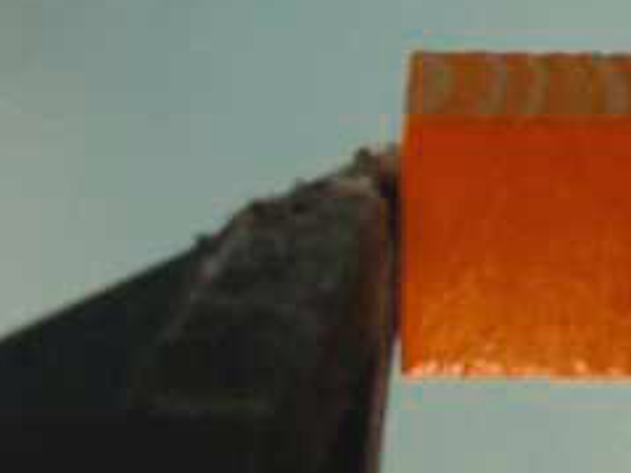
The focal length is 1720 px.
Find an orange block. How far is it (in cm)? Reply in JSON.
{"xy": [537, 220], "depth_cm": 14.0}
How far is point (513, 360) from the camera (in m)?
0.14
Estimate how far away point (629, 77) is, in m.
0.15
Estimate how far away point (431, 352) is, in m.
0.14
